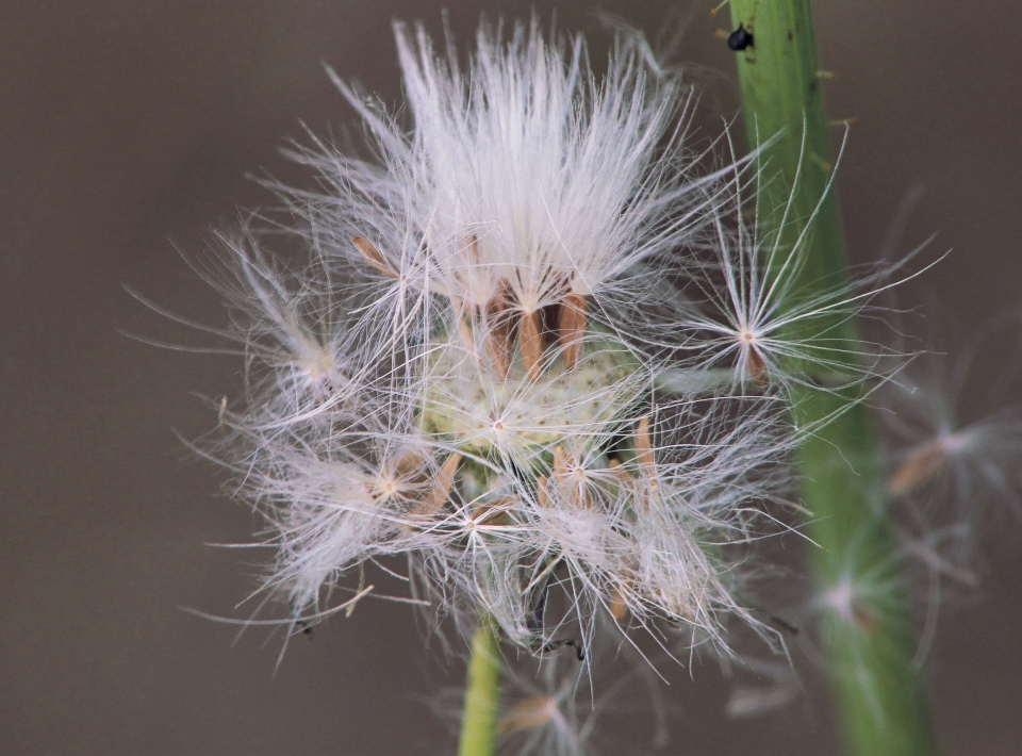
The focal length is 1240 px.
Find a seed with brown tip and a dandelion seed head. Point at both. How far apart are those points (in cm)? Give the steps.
Seed with brown tip: pixel (531, 342), depth: about 4.9 cm
Dandelion seed head: pixel (500, 351), depth: about 5.0 cm
Difference in the image plane: about 0.1 cm
Depth difference = 5.0 - 4.9 = 0.1 cm
Distance = sqrt(difference in the image plane^2 + depth difference^2) = sqrt(0.1^2 + 0.1^2) = 0.1 cm
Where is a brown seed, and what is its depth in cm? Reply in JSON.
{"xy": [572, 327], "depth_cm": 5.0}
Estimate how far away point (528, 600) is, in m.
0.052
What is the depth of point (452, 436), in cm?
5.0
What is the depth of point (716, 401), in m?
0.052
